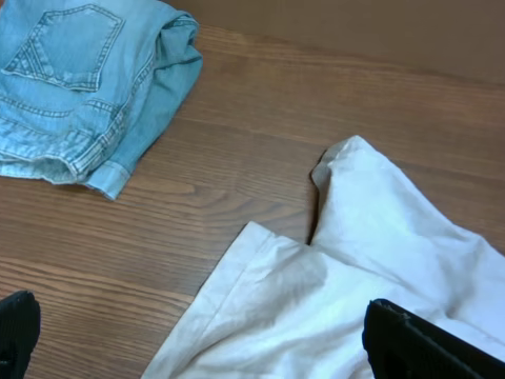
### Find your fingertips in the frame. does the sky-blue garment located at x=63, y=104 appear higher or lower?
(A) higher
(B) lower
(A)

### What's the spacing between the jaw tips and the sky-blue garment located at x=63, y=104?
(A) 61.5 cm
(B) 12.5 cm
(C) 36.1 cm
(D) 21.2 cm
(C)

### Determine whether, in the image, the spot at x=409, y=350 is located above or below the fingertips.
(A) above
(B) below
(B)

